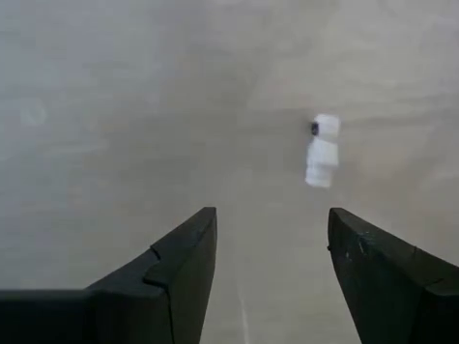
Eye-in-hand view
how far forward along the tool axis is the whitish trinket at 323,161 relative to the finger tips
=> Approximately 2.3 in.
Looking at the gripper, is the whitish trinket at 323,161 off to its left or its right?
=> Right.
